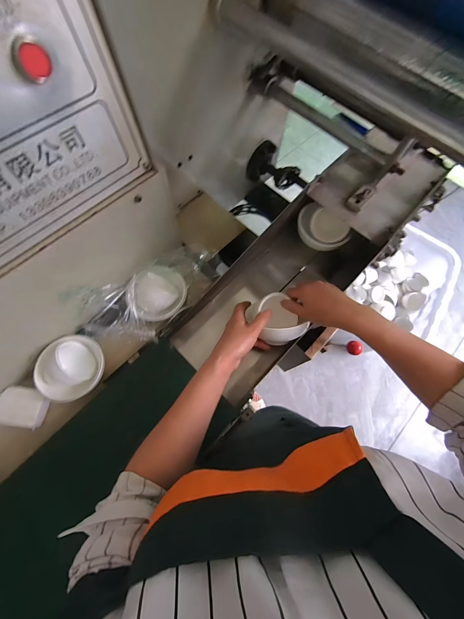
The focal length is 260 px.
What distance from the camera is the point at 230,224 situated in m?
0.63

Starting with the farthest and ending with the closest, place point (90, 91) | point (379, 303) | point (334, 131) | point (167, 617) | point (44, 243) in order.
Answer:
point (379, 303), point (334, 131), point (44, 243), point (90, 91), point (167, 617)

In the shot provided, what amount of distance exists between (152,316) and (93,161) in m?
0.26

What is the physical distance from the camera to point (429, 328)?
39.83 inches

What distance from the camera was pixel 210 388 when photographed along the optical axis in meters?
0.36

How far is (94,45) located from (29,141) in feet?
0.39

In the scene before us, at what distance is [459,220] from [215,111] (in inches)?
73.21

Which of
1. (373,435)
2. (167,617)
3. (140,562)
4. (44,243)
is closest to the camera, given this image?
(167,617)

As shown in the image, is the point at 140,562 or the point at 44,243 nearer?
the point at 140,562

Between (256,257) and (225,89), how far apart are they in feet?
1.05

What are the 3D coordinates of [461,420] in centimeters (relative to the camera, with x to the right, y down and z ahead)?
(27.0, 13.1, 30.4)

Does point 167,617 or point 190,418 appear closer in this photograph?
point 167,617

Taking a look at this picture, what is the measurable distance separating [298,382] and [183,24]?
4.190 ft

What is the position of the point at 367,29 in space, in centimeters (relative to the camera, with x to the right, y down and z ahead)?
(18.0, -37.1, 34.2)

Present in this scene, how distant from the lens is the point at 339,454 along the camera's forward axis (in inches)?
9.51

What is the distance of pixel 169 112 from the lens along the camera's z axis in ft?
1.43

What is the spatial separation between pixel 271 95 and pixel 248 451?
712 millimetres

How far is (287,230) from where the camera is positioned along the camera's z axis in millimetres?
545

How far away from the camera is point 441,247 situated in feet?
3.63

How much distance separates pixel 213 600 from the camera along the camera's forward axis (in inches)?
6.23

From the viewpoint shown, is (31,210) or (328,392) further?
(328,392)

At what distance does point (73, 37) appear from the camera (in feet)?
0.81

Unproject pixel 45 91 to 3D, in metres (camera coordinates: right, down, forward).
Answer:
(-0.184, -0.214, 0.254)
